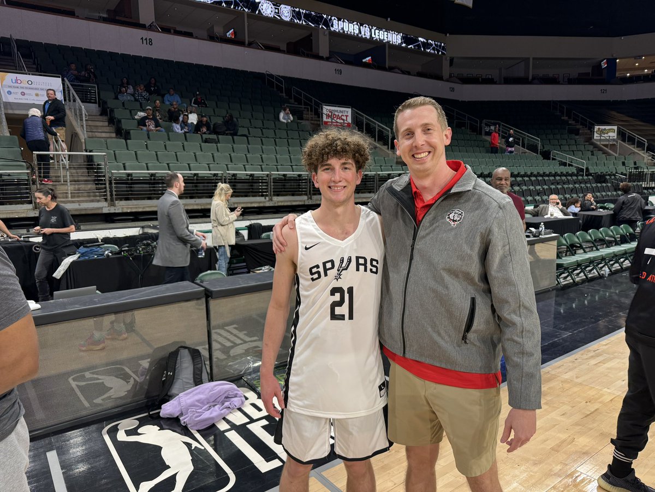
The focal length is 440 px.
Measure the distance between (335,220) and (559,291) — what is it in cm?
592

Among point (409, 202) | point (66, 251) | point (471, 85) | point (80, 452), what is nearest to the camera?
point (409, 202)

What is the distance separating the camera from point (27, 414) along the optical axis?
2.63 metres

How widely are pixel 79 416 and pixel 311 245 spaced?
2.21 meters

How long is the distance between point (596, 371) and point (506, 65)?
27189 mm

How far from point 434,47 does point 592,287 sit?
20150 millimetres

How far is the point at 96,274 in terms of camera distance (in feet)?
17.9

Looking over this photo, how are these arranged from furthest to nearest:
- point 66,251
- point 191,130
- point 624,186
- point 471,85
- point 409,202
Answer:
1. point 471,85
2. point 191,130
3. point 624,186
4. point 66,251
5. point 409,202

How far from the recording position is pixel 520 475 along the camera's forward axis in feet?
7.55

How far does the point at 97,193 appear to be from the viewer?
8.56 m

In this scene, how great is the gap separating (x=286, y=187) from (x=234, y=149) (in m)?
1.98

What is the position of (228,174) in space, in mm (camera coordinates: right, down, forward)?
(-2159, -1561, 9703)

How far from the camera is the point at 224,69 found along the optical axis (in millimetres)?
16984

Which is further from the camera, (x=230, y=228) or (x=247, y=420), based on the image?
(x=230, y=228)

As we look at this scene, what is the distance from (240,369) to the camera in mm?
3410

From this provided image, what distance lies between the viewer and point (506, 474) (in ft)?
7.59

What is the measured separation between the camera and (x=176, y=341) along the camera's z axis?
10.2ft

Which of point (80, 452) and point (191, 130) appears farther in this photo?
point (191, 130)

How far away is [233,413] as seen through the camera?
9.73 ft

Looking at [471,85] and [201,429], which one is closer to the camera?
[201,429]

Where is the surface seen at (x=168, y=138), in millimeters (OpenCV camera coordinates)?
(-3884, -2632, 10812)

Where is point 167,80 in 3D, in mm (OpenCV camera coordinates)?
(-5297, -5497, 14695)

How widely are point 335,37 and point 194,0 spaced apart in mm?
7412
